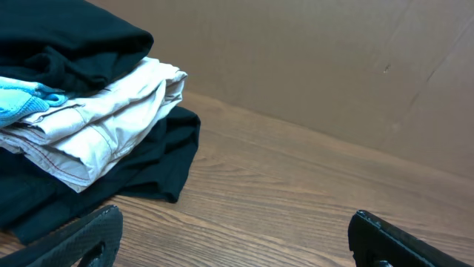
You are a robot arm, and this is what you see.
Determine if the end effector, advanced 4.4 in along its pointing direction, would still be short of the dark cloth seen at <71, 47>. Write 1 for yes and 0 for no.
1
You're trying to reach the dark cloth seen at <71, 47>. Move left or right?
Left.
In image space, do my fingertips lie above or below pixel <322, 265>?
Above.
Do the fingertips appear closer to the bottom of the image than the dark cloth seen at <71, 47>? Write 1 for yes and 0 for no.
1.
